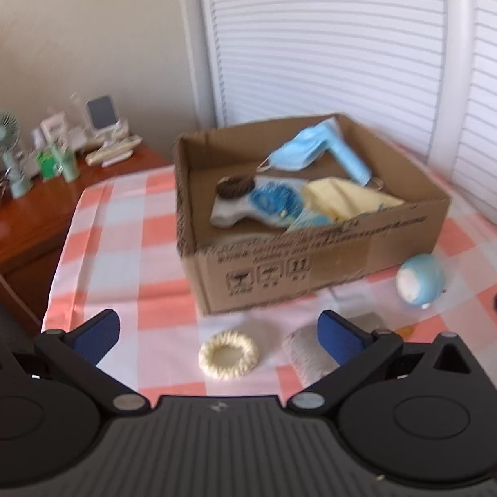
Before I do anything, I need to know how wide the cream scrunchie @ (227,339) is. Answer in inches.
1.8

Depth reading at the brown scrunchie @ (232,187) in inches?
13.5

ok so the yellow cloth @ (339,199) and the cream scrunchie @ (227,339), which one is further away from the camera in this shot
yellow cloth

